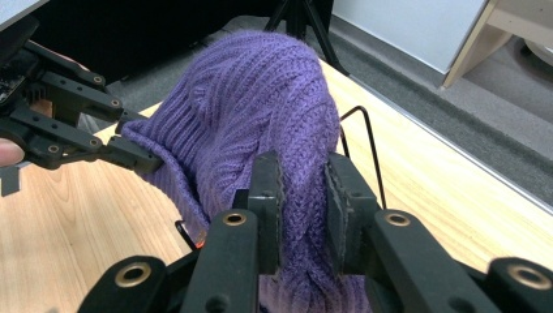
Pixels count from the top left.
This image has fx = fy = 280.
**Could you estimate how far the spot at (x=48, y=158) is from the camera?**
That's 17.0 cm.

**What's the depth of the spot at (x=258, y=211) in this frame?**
Its depth is about 7.6 cm.

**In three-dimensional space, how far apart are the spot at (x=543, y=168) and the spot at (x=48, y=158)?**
They're about 142.2 cm apart.

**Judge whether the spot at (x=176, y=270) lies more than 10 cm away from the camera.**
Nope

